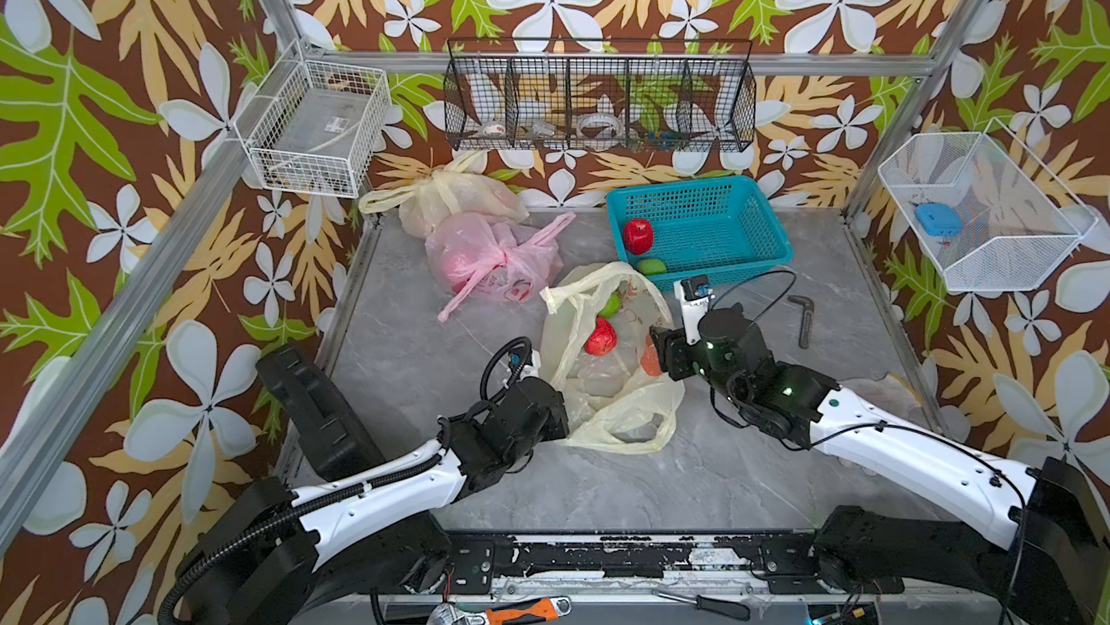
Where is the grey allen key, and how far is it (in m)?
(803, 336), 1.006 m
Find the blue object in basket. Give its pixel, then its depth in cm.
(938, 219), 84.9 cm
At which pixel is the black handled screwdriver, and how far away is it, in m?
(734, 608), 0.713 m
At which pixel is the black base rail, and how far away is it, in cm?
(472, 562), 75.6 cm
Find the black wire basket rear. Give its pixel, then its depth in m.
(512, 93), 0.979 m
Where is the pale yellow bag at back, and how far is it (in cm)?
(458, 187), 107.0 cm
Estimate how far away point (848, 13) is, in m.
0.891
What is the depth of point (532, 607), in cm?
71.4
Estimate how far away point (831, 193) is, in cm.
123.2
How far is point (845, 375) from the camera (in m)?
0.971
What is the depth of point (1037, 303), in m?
0.736
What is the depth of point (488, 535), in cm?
79.0
